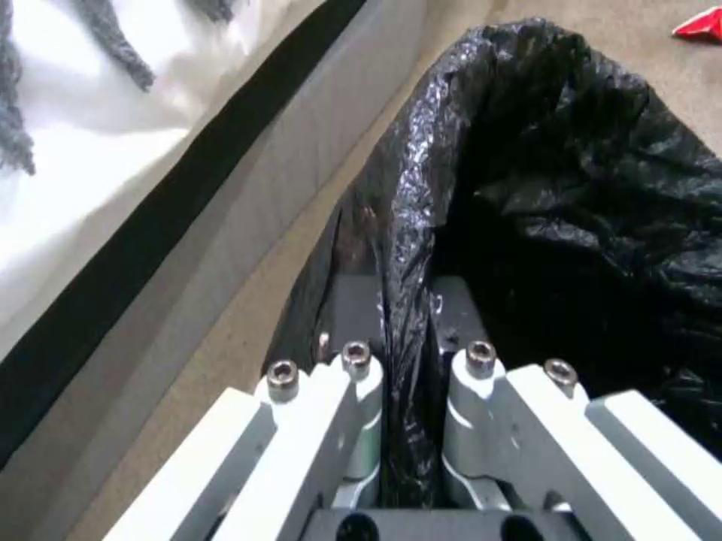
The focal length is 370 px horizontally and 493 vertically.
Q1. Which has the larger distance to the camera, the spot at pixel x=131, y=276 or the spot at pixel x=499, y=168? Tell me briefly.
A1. I think the spot at pixel x=131, y=276.

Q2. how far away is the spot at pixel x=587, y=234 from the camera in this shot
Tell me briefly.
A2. The camera is 178 mm from the spot at pixel x=587, y=234.

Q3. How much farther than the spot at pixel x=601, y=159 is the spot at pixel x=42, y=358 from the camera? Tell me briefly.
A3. 138 mm behind.

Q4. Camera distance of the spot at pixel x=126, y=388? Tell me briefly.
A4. The camera is 458 mm from the spot at pixel x=126, y=388.

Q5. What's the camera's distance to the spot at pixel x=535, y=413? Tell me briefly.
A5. Maybe 74 mm.

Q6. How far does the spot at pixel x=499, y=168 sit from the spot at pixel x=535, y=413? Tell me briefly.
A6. That's roughly 118 mm.

